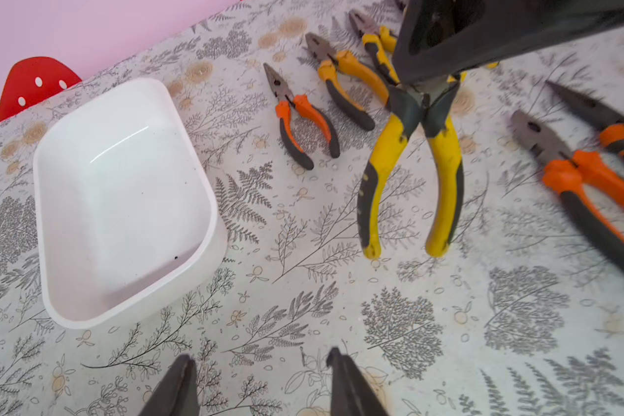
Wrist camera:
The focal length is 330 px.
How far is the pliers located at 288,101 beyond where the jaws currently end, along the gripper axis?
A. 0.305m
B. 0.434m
A
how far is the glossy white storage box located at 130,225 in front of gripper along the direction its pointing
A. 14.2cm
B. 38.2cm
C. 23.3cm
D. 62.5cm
C
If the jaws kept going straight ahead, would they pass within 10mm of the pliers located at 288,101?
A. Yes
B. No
B
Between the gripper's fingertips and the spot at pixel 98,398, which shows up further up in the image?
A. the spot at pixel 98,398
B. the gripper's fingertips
B
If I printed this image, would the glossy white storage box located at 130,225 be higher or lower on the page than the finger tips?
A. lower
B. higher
B
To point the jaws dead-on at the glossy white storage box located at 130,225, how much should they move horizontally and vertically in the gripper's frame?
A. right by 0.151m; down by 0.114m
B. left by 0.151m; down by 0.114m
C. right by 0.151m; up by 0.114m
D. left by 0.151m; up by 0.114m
B
